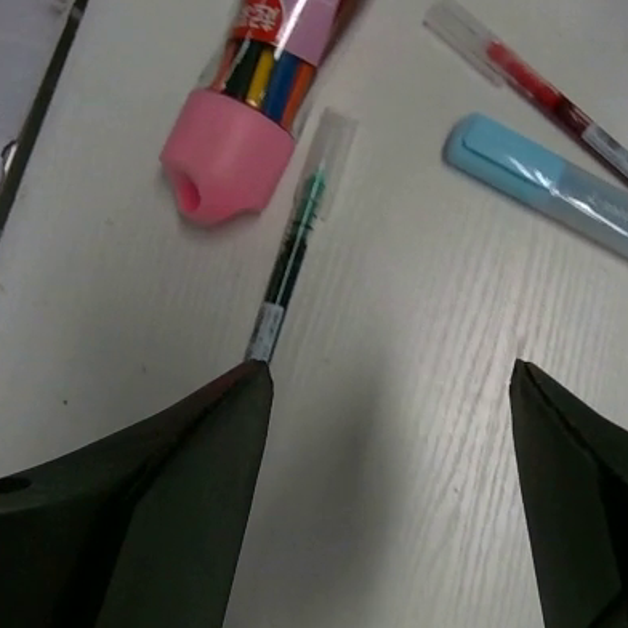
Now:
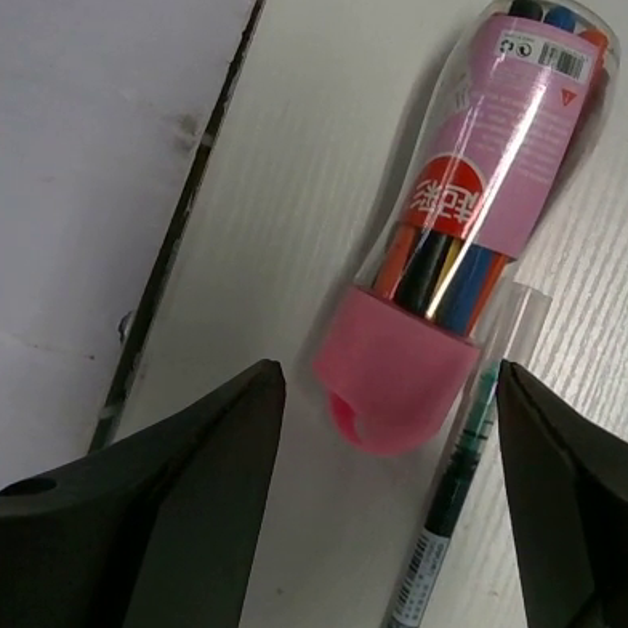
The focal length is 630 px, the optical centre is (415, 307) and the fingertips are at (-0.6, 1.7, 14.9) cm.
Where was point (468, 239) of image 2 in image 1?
[279, 47]
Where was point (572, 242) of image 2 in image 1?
[376, 84]
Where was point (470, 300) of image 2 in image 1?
[284, 95]
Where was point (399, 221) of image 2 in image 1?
[229, 39]
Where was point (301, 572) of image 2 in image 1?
[162, 346]
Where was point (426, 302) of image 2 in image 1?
[249, 93]
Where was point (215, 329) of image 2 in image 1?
[87, 155]
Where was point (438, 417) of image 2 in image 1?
[265, 193]
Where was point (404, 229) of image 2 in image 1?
[231, 43]
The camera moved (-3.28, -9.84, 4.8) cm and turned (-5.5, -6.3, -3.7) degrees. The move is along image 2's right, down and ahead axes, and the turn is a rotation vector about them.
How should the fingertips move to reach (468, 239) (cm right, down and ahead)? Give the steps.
Match in image 1: (279, 47)
Lens distortion: small
Without the rotation = (279, 47) rotated by (5.5, 6.3, 3.7) degrees = (365, -28)
Parallax in y = -28 - 239 = -267 px
Pixels from centre = -28 - 307 = -335 px
Depth = (focal length * move down - pixels from centre * move ahead) / parallax = (630 * (-9.84) - (-335) * 4.8) / (-267) = (-6199.2 - (-1608)) / (-267) = -4591.2 / (-267) = 17.2 cm
Right of the camera = (x - centre x) * depth / focal length = (468 - 415) * 17.2 / 630 = 1.4 cm
Down from the camera = (y - centre y) * depth / focal length = (239 - 307) * 17.2 / 630 = -1.9 cm
From the fingertips = (right, down, depth) - fingertips = (1.4, -1.9, 17.2) - (-0.6, 1.7, 14.9) = (2.0, -3.6, 2.3) cm
Between the fingers? no
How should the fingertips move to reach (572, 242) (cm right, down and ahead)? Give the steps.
Match in image 1: (376, 84)
Lens distortion: small
Without the rotation = (376, 84) rotated by (5.5, 6.3, 3.7) degrees = (462, 13)
Parallax in y = 13 - 242 = -229 px
Pixels from centre = 13 - 307 = -294 px
Depth = (focal length * move down - pixels from centre * move ahead) / parallax = (630 * (-9.84) - (-294) * 4.8) / (-229) = (-6199.2 - (-1411.2)) / (-229) = -4788 / (-229) = 20.9 cm
Right of the camera = (x - centre x) * depth / focal length = (572 - 415) * 20.9 / 630 = 5.2 cm
Down from the camera = (y - centre y) * depth / focal length = (242 - 307) * 20.9 / 630 = -2.2 cm
From the fingertips = (right, down, depth) - fingertips = (5.2, -2.2, 20.9) - (-0.6, 1.7, 14.9) = (5.8, -3.9, 6.0) cm
Between the fingers? no
